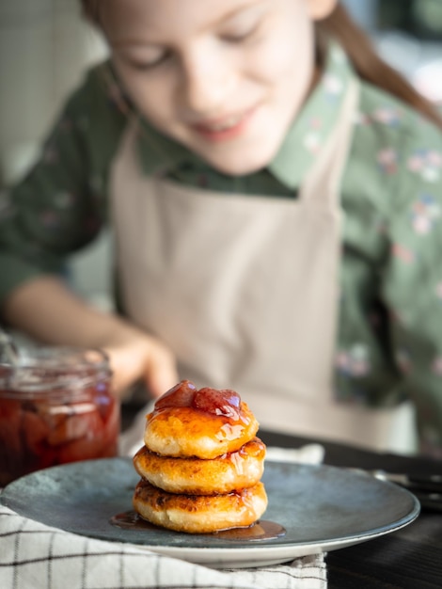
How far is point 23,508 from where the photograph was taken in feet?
1.89

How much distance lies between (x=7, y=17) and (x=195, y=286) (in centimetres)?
279

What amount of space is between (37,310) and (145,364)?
0.32 meters

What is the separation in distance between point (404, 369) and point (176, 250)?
1.25ft

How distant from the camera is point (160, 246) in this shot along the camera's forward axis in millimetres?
1364

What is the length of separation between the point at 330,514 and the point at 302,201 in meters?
0.67

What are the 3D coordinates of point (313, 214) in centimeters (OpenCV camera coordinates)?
(13, -11, 122)

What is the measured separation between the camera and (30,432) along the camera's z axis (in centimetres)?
74

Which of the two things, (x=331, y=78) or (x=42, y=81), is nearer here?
(x=331, y=78)

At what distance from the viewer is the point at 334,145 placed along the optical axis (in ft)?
4.06

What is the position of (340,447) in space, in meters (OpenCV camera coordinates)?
(0.13, 0.16, 0.93)

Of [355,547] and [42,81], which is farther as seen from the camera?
[42,81]

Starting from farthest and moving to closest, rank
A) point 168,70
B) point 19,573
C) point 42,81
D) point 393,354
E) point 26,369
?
point 42,81 → point 393,354 → point 168,70 → point 26,369 → point 19,573

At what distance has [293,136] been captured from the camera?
3.98ft

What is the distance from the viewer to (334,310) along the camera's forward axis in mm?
1229

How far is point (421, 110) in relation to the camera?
1318 mm

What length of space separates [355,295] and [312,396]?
6.4 inches

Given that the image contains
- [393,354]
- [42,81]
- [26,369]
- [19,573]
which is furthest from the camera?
[42,81]

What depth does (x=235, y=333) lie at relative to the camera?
1306 millimetres

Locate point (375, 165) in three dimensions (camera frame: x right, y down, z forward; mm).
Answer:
(212, -177, 1212)

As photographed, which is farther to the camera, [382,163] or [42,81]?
[42,81]

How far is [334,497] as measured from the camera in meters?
0.65

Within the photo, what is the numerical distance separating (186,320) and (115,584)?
843 millimetres
